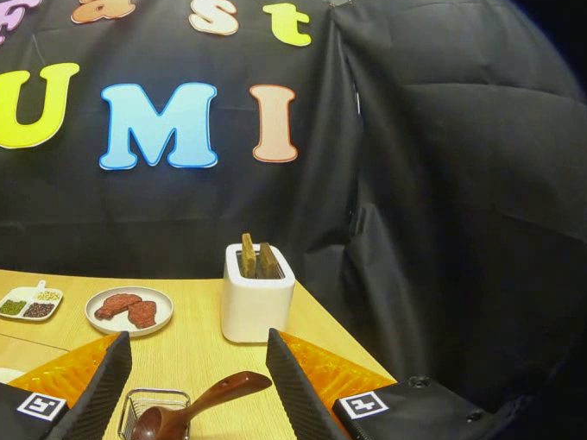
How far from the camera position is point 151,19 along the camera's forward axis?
0.65 meters

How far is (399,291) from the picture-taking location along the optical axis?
3.219 ft

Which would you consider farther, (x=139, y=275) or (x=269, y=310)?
(x=139, y=275)

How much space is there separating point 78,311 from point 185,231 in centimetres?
47.5

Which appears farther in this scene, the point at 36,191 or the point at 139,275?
the point at 139,275

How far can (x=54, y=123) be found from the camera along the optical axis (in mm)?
566

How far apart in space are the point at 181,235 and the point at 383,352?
0.96m

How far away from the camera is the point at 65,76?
0.54m

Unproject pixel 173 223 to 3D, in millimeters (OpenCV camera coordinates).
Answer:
(-396, 15, 847)

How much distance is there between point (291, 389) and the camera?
0.315ft

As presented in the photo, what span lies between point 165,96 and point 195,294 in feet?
2.37

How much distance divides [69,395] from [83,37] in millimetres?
1132

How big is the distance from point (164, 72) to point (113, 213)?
0.58 metres

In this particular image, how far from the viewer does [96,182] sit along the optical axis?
27.34 inches

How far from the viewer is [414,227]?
927 millimetres

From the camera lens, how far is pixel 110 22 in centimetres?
57.4

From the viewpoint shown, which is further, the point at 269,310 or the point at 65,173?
the point at 65,173

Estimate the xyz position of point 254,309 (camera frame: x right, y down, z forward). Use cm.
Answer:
(-6.4, 18.5, 47.8)

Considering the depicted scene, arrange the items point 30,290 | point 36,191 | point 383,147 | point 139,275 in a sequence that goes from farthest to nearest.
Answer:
point 383,147, point 139,275, point 36,191, point 30,290

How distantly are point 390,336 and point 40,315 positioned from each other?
3.824 feet

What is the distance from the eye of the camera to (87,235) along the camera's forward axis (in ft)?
2.35

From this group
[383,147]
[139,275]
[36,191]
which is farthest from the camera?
[383,147]

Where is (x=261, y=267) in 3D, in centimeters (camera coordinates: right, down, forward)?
(-6.3, 10.7, 54.6)
